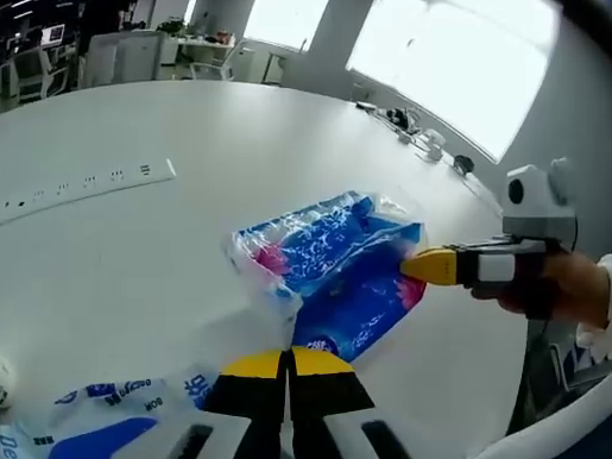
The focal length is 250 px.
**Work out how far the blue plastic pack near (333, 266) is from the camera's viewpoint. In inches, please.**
6.2 inches

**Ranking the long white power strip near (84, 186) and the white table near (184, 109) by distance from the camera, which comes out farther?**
the white table

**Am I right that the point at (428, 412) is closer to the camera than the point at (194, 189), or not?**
yes

